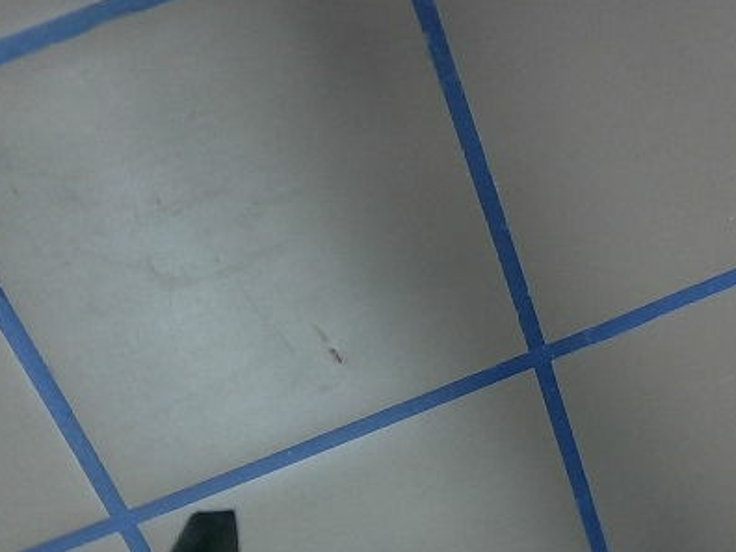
**What depth does the camera see the spot at (660, 125) at?**
About 43.7 centimetres.

**20 centimetres: is the spot at (112, 274) farther than that from the camera?**
Yes

**Is the spot at (19, 305) more than 100 centimetres from where the picture was taken?**
No

**How far is the spot at (19, 305) to the spot at (497, 370)?**
The distance is about 24.2 centimetres.

**More than 20 centimetres between the camera and the spot at (623, 184)?**
Yes

**Tell me the distance from the viewpoint to the spot at (64, 335).**
That's 43.7 centimetres.

**Report the depth value at the spot at (229, 489).**
Roughly 47.2 centimetres.

**What's the z-distance of the spot at (497, 370) from the camera?**
About 46.8 centimetres.

